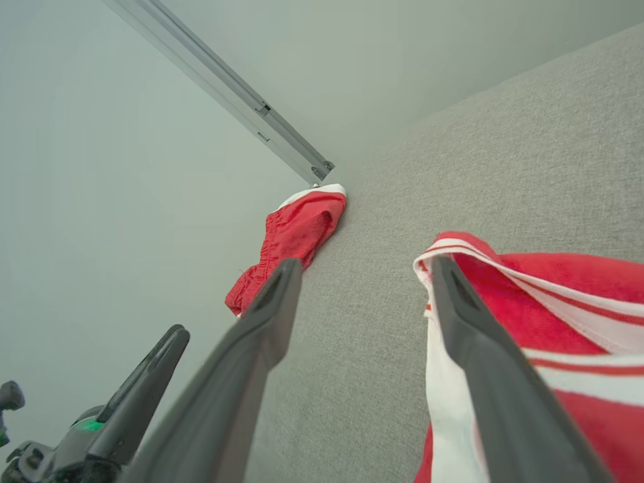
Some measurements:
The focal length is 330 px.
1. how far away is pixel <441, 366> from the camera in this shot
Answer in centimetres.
Pixel <441, 366> lies at roughly 17.5 cm from the camera.
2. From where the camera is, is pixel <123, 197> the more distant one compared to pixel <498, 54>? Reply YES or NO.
YES.
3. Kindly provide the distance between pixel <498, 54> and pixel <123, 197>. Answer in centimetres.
From pixel <498, 54> to pixel <123, 197> it is 85.5 cm.
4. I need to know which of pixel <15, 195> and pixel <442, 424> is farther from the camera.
Of the pair pixel <15, 195> and pixel <442, 424>, the one farther out is pixel <15, 195>.
